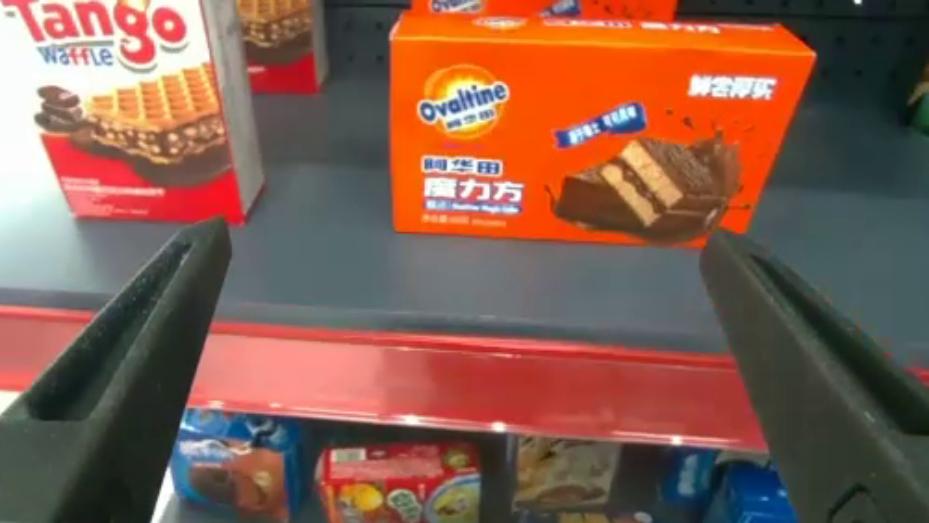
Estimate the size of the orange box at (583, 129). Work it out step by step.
True span: about 16.6 cm
Opposite edges: (392, 123), (781, 137)
Span in pixels = sqrt((781 - 392)^2 + (137 - 123)^2) = 389 px
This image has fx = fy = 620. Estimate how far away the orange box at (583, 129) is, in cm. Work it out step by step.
Distance from the camera = focal length * true span / span in pixels = 620 * 16.6 / 389 = 26.5 cm
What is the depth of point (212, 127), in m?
0.28
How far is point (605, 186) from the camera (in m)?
0.28
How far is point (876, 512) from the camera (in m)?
0.08
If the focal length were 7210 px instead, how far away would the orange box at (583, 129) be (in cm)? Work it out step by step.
Distance from the camera = focal length * true span / span in pixels = 7210 * 16.6 / 389 = 307.7 cm
